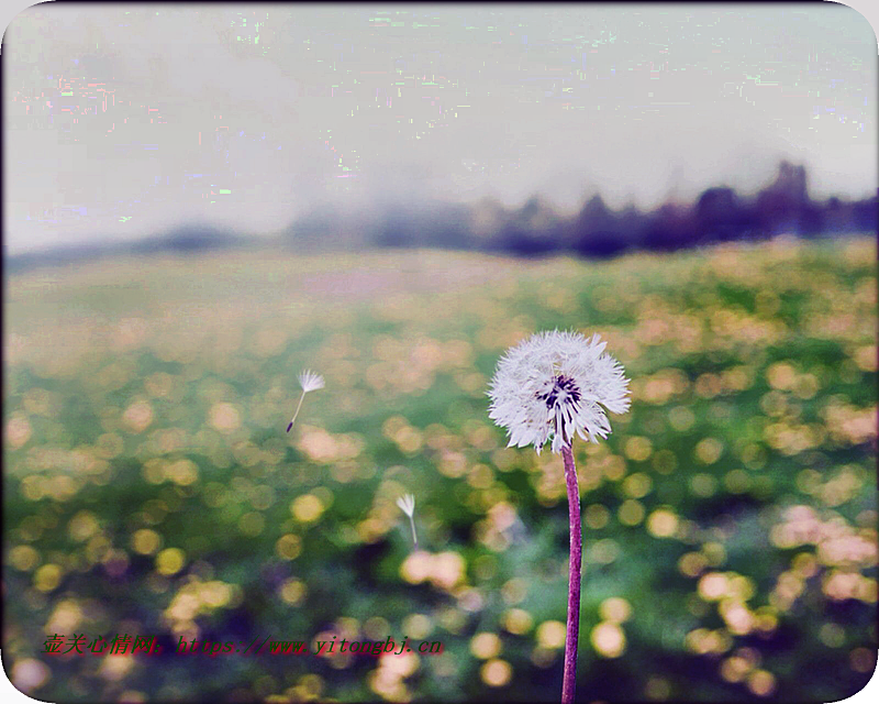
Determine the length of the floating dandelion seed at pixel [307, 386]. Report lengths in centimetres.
2.1

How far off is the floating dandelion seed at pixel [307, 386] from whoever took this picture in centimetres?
25.6

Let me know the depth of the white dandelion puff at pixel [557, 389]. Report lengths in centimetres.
22.7

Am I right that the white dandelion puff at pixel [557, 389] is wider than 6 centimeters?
No.

